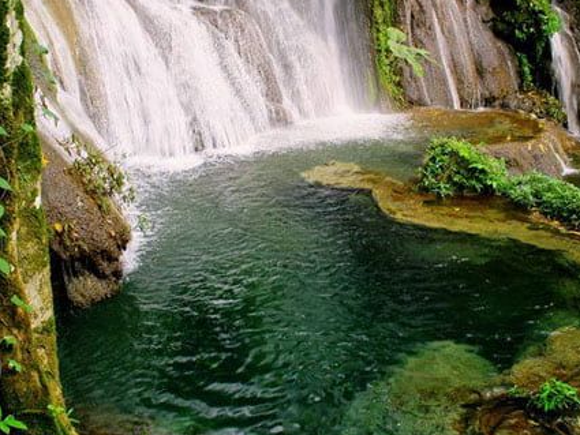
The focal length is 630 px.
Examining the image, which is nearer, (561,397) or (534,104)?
(561,397)

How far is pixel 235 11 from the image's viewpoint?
13278 millimetres

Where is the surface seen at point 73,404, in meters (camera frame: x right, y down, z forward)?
(-1.58, 1.37, 4.54)

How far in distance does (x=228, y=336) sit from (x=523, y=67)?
14.7 m

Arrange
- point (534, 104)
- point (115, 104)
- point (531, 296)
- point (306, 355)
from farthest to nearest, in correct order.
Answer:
point (534, 104), point (115, 104), point (531, 296), point (306, 355)

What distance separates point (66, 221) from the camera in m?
5.65

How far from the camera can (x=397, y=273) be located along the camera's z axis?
6715 millimetres

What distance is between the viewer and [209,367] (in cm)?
508

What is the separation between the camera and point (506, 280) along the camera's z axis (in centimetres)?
658

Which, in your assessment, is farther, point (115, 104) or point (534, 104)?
point (534, 104)

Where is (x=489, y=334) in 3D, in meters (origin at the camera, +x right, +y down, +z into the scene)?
(1.72, 1.01, 5.57)

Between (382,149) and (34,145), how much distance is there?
29.6 feet

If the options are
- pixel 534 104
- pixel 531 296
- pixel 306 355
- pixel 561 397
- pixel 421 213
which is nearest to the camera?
pixel 561 397

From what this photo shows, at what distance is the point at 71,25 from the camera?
9613 millimetres

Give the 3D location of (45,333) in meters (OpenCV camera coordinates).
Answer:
(-1.15, 0.55, 2.91)

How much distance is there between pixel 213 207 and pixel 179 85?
4.14 meters

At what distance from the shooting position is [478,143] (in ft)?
35.9

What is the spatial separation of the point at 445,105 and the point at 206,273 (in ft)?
35.7

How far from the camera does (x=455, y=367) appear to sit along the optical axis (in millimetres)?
5026

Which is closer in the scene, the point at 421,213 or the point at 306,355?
the point at 306,355

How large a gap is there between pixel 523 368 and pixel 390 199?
4.00 meters

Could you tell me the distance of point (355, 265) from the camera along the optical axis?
22.6ft

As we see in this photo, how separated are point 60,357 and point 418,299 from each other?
333cm
